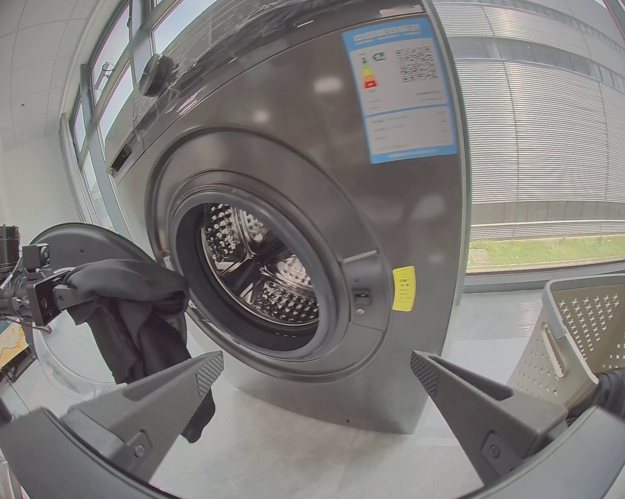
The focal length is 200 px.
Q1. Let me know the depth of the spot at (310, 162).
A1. 0.166 m

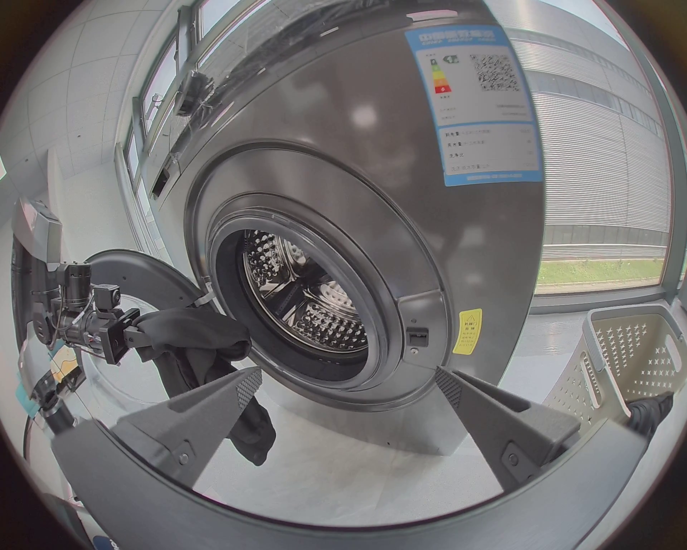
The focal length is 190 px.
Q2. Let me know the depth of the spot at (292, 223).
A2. 0.162 m

